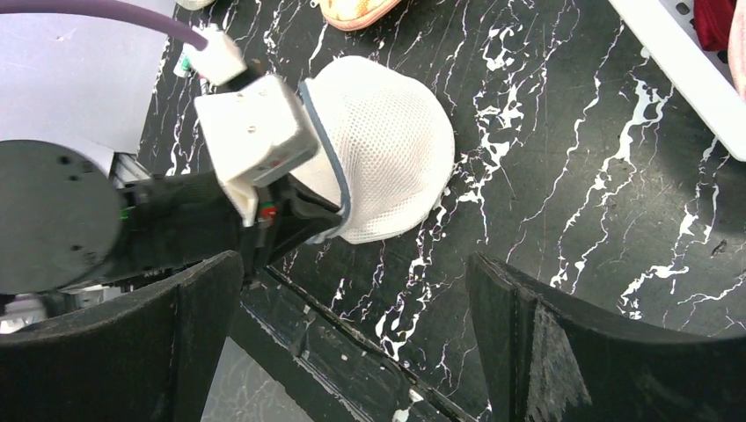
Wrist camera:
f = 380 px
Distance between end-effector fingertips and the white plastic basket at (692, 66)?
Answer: approx. 208 mm
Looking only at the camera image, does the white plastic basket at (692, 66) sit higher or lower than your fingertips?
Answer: higher
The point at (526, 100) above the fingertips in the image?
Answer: yes
